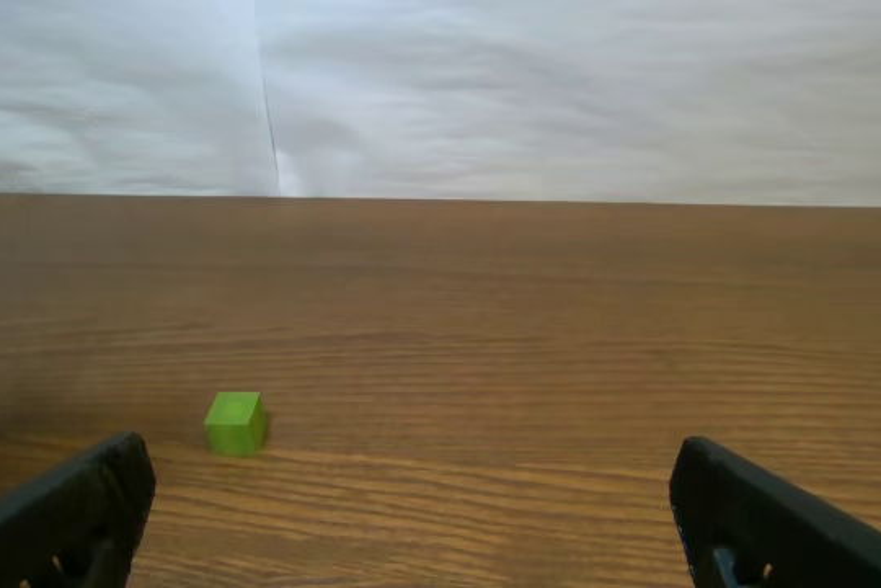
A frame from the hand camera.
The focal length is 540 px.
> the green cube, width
34 mm
